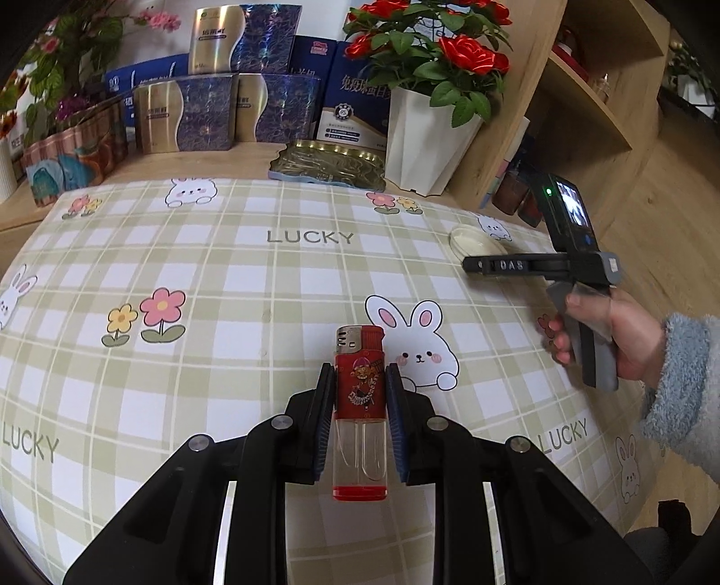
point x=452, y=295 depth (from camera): 274 mm
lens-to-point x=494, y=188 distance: 520 mm
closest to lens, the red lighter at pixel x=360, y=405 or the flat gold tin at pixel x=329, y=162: the red lighter
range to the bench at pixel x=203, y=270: 216 mm
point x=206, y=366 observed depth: 163 mm
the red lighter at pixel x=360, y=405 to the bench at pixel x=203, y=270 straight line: 186 mm
